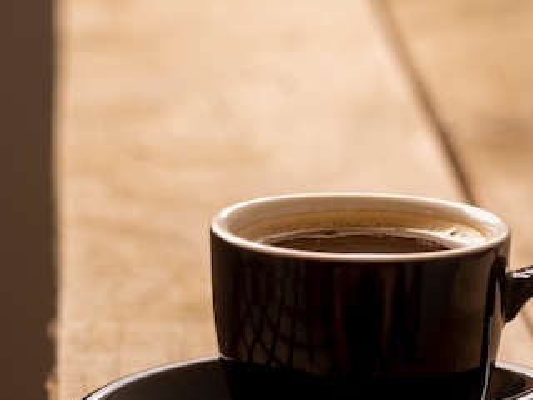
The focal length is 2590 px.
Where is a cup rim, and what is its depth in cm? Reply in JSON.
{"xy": [357, 200], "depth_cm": 57.8}
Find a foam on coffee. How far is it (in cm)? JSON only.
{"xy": [365, 232], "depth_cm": 57.1}
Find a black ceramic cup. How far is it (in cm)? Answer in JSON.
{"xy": [378, 337], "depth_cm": 53.6}
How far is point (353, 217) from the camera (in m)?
0.577
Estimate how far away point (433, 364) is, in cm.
54.3
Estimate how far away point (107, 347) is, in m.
0.686
